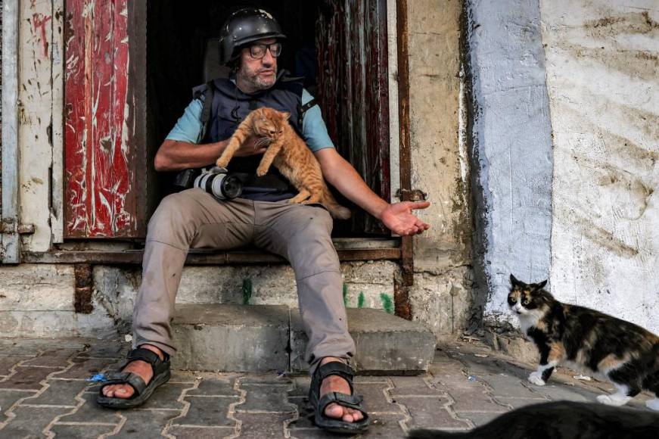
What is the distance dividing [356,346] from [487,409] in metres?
0.79

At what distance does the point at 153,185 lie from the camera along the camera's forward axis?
415 cm

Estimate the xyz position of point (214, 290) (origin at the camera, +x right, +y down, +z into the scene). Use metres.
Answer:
(-0.76, 0.47, 3.93)

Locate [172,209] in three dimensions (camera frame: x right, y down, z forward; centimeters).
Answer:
(-82, -5, 311)

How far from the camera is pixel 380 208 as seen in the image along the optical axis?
3.47 metres

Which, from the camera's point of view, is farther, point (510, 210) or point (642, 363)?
point (510, 210)

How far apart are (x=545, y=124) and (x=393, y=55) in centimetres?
108

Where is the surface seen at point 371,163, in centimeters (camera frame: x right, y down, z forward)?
(29, -40, 423)

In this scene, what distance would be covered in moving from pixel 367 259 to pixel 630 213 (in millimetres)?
1652

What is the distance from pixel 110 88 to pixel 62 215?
88 cm

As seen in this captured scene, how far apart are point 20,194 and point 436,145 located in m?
2.77

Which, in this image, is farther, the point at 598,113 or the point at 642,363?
the point at 598,113

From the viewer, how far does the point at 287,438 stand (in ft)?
7.78

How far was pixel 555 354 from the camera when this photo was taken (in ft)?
10.5

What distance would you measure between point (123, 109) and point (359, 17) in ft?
5.88

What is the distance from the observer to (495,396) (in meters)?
2.96

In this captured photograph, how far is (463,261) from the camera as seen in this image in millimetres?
4164

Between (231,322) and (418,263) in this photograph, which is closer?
(231,322)

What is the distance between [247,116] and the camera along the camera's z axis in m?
3.65

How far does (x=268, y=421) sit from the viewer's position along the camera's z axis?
2533 millimetres

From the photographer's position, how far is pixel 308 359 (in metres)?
2.81
